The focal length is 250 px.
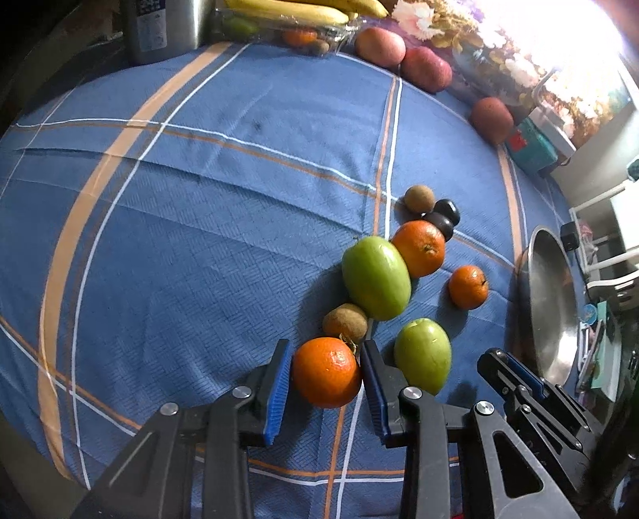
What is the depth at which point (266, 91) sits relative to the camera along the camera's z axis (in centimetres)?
19.2

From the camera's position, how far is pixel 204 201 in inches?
5.81

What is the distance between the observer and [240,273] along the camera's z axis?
0.466 feet

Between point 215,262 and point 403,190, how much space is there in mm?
160

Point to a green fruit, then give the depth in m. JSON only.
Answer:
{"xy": [422, 355], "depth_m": 0.128}

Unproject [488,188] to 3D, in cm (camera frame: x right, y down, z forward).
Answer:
(21.3, -9.5, 24.9)

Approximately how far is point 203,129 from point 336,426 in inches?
9.36

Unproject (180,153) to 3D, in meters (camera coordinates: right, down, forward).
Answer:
(-0.104, -0.082, 0.152)

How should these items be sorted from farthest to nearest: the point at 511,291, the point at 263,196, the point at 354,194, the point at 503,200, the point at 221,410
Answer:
the point at 503,200, the point at 511,291, the point at 354,194, the point at 263,196, the point at 221,410

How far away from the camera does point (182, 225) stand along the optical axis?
0.139m

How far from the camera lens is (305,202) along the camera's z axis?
16.7cm

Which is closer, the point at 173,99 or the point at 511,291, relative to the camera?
the point at 173,99

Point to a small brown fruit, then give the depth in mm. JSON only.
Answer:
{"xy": [344, 322], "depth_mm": 129}

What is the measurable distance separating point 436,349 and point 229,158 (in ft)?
0.623

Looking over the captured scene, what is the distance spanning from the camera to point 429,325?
137mm

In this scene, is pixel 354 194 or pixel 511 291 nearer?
pixel 354 194

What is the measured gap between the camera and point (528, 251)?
0.655 ft

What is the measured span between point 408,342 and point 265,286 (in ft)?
0.304

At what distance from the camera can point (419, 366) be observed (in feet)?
0.418
